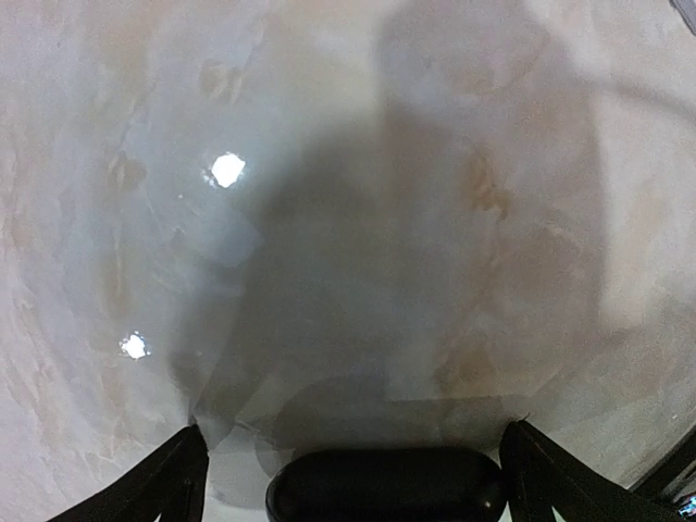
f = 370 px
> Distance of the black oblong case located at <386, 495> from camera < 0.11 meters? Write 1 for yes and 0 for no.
1
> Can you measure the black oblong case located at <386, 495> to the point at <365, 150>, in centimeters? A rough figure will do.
I get 8 centimeters.
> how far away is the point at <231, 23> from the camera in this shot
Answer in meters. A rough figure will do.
Close to 0.06 meters.
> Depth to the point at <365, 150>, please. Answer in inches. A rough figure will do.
3 inches from the camera.
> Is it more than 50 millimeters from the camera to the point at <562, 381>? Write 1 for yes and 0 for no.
1
